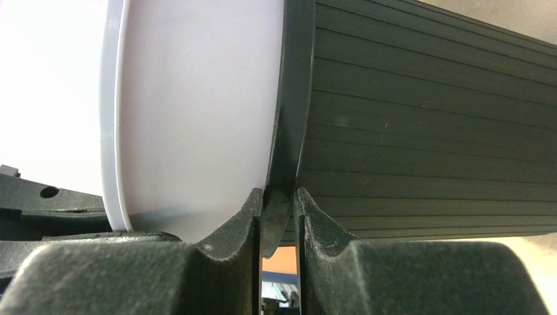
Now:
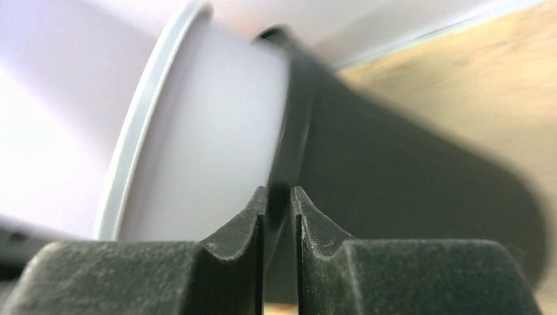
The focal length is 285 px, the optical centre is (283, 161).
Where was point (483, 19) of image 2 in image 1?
out of view
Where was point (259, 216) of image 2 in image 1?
on the gripper
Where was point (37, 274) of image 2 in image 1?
on the gripper
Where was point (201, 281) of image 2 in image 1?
on the gripper
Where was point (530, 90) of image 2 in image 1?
out of view
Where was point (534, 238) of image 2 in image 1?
out of view
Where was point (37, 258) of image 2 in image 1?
on the gripper
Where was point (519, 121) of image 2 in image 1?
out of view
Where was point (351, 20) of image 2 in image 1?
out of view
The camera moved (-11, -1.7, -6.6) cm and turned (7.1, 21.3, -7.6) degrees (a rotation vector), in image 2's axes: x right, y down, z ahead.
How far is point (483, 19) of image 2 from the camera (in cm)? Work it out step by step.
Same point in image 1: out of view, so can't triangulate
Depth ≈ 46.2 cm
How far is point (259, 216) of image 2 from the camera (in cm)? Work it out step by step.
Same point in image 1: it moves with the camera, so can't triangulate
Depth ≈ 10.0 cm
